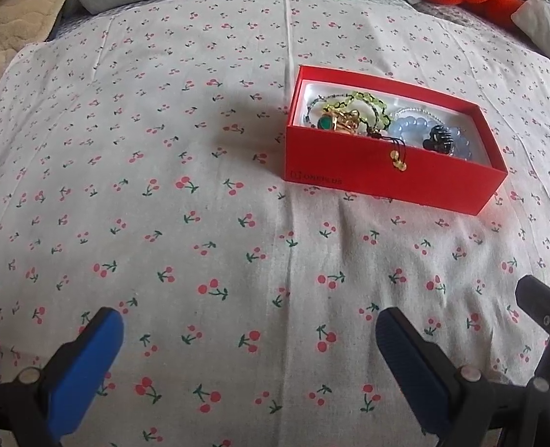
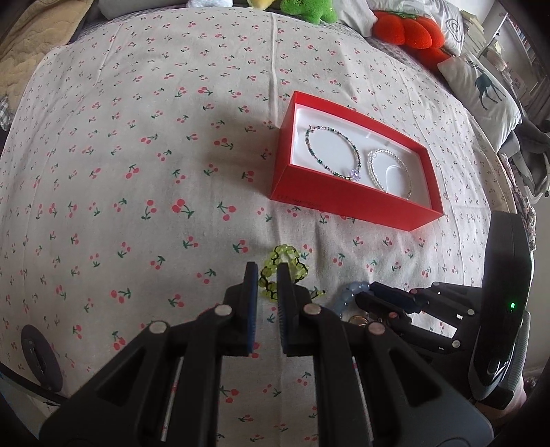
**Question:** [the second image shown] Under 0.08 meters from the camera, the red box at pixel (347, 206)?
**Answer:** no

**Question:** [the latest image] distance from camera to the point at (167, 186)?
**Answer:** 0.169 meters

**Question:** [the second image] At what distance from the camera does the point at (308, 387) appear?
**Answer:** 0.132 meters

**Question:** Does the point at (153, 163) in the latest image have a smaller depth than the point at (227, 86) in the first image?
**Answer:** yes

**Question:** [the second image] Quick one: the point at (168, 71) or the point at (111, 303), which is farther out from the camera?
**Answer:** the point at (168, 71)

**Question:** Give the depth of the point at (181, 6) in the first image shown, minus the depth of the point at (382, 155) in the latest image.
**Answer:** 0.183 meters

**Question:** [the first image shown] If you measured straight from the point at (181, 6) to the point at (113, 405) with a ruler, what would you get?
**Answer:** 0.530 meters

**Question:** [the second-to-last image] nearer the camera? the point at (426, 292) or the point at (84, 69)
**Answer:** the point at (426, 292)

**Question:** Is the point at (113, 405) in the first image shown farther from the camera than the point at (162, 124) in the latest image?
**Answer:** no

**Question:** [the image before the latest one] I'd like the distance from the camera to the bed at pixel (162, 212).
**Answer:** 0.216 meters

